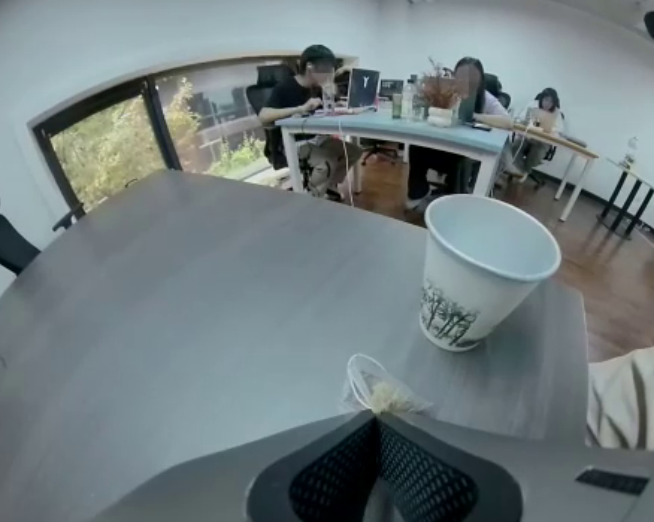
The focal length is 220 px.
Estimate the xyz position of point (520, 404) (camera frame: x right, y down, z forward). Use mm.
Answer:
(125, 94, 94)

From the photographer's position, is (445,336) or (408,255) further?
(408,255)

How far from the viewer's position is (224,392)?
5.60 inches

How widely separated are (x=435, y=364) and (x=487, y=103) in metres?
1.756

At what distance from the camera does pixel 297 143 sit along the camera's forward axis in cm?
152.7

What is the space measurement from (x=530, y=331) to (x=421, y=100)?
1.112 m

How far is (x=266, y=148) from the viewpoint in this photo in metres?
1.730

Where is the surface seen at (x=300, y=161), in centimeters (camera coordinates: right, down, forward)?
(-19.7, -69.7, 158.9)

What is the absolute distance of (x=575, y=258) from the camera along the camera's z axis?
115.2cm

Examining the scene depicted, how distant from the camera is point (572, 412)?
0.245 ft

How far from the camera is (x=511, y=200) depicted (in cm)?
188.2

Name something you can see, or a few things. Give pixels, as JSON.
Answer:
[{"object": "white paper cup", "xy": [484, 267]}]

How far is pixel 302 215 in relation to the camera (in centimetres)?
31.8

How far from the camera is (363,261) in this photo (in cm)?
22.9

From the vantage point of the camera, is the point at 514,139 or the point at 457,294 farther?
the point at 514,139

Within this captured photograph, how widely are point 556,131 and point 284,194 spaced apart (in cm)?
305.0

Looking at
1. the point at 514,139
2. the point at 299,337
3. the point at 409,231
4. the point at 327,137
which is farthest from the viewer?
the point at 514,139

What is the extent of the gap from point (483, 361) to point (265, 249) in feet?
0.804
